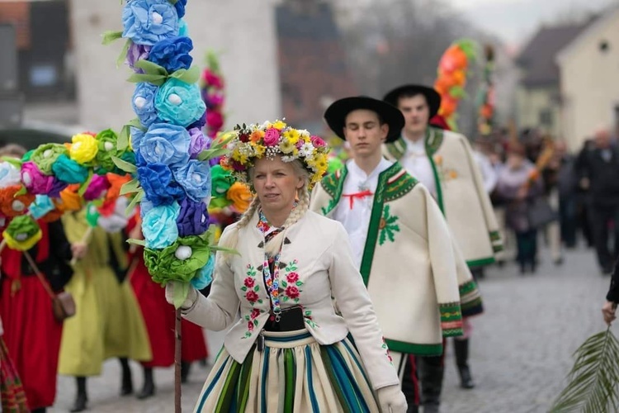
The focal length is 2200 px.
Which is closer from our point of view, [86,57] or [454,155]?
[454,155]

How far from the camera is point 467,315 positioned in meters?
14.5

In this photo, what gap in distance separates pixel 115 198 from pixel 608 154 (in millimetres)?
16632

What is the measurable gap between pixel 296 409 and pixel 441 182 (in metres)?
7.46

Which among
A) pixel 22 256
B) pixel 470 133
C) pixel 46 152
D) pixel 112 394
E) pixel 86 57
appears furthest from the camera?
pixel 470 133

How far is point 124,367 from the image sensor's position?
18.2 metres

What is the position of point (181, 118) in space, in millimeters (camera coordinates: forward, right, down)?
(9292, -541, -371)

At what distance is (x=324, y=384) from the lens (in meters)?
9.20

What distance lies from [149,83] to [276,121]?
1.88 ft

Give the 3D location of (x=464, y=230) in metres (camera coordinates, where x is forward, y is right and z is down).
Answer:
(16.59, 1.17, 0.18)

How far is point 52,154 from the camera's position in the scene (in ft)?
40.5

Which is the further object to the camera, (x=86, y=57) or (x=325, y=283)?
(x=86, y=57)

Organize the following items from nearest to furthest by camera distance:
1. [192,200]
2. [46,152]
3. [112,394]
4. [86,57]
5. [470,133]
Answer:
[192,200] < [46,152] < [112,394] < [86,57] < [470,133]

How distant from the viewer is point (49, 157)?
40.5 feet

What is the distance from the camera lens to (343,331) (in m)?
9.50

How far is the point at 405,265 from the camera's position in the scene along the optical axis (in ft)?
41.8

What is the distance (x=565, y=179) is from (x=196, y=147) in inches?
1222

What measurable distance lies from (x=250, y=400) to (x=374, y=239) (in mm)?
3531

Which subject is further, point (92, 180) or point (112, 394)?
point (112, 394)

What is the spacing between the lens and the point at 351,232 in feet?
42.0

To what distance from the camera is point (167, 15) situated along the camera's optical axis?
939 centimetres

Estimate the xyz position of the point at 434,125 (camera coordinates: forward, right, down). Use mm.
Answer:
(17988, 1021, -657)

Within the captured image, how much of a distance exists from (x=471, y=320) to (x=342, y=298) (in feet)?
48.0
